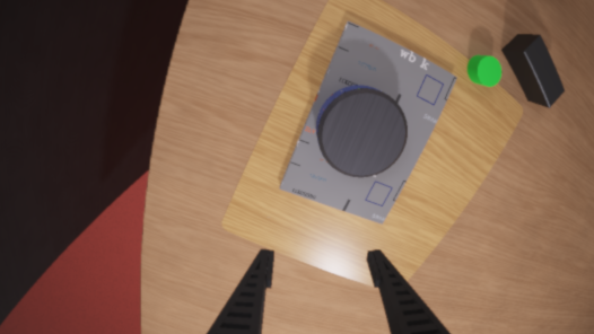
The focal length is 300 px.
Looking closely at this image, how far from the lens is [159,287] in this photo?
15.54 inches

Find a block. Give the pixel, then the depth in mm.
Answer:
(534, 69), 232 mm

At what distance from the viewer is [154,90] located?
2.889 feet

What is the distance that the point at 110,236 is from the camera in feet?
4.780

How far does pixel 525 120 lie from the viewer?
295 mm

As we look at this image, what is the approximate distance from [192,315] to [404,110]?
0.423 metres

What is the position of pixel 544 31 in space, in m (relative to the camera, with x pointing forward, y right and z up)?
(0.252, 0.304, 0.171)

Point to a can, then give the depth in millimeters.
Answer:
[361, 131], 261 millimeters

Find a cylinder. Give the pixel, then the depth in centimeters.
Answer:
(485, 70), 25.5 centimeters

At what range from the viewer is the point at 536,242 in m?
0.364

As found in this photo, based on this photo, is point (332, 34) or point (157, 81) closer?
point (332, 34)

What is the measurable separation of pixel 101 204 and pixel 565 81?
105.5cm

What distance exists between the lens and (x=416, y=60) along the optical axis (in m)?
0.269

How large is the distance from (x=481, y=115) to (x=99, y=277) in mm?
2140

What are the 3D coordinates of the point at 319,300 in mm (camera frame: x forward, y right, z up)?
(396, 31, -190)

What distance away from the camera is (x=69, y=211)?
56.8 cm

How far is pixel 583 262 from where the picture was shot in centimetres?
39.0

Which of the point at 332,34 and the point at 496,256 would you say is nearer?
the point at 332,34

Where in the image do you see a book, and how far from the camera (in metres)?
[392,77], 0.276 metres

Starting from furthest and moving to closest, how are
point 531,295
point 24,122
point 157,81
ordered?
point 157,81, point 531,295, point 24,122

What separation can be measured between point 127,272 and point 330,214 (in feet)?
5.675
